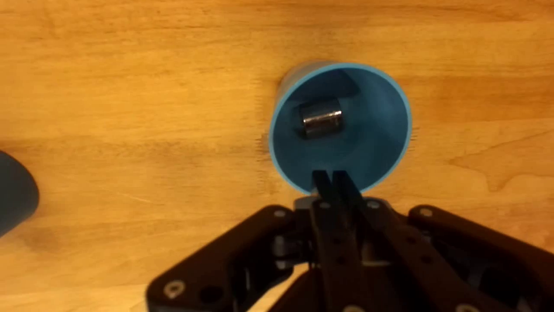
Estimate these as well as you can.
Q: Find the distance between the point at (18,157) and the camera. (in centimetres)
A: 24.9
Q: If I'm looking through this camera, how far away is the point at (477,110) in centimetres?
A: 26.0
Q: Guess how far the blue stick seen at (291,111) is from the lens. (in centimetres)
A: Not found
